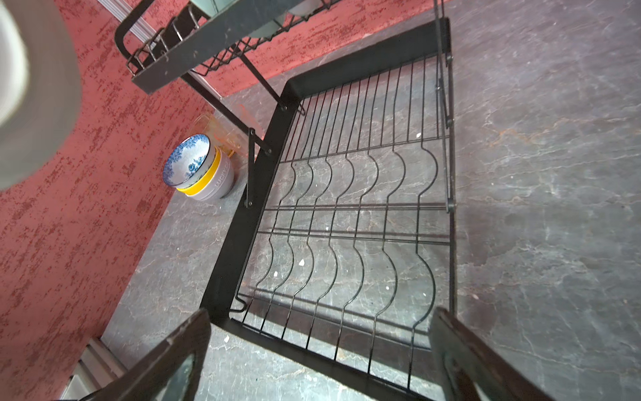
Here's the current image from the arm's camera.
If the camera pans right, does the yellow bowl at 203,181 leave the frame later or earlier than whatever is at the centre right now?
earlier

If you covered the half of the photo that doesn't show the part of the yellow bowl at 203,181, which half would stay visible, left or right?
left

